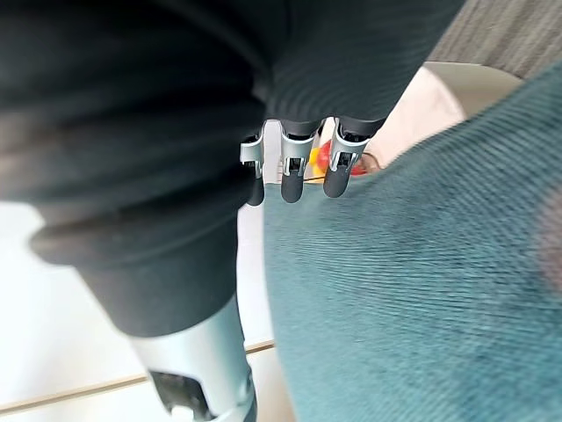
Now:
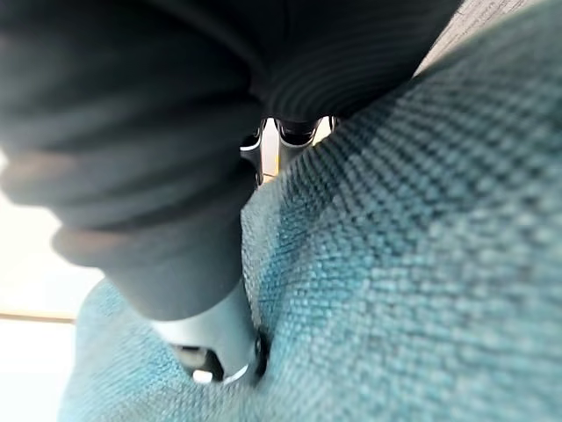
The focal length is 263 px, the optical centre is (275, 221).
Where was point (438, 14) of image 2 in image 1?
on the gripper
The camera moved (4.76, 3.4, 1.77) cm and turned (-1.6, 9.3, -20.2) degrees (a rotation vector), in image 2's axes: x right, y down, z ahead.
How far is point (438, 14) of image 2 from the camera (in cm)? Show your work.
Match in image 1: it moves with the camera, so can't triangulate
Estimated depth ≈ 6.6 cm
